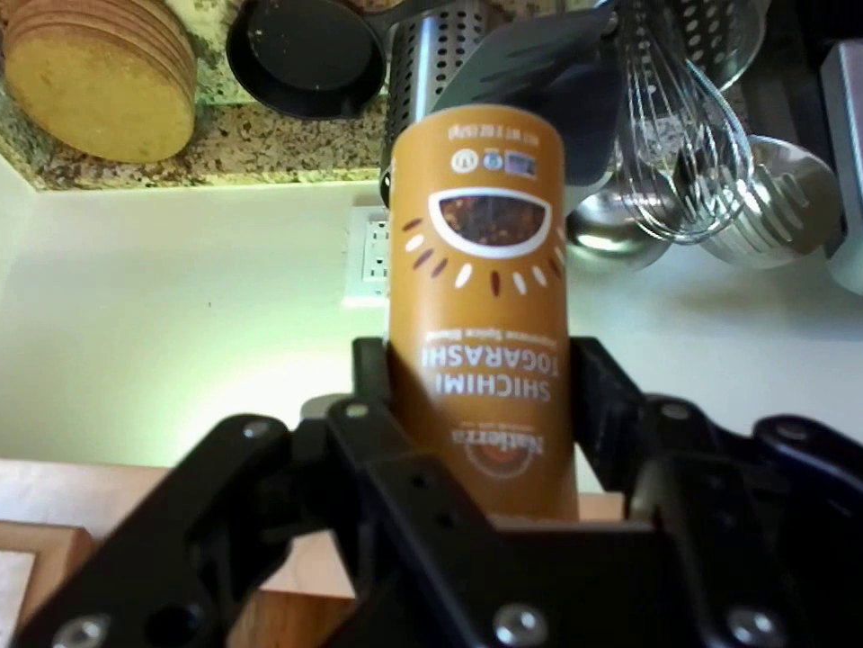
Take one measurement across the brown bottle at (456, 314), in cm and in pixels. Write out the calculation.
Actual span ≈ 4.2 cm
Endpoints: (389, 317), (565, 310)
Span in pixels = √((565 − 389)² + (317 − 310)²) = 176 px
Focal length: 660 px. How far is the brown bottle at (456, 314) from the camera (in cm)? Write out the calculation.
Depth = focal length × actual span ÷ span in pixels = 660 × 4.2 ÷ 176 = 15.8 cm
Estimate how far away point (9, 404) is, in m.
0.67
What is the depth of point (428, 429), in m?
0.14
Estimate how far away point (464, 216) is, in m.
0.16
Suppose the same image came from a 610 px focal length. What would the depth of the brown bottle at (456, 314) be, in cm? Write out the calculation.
Depth = focal length × actual span ÷ span in pixels = 610 × 4.2 ÷ 176 = 14.6 cm
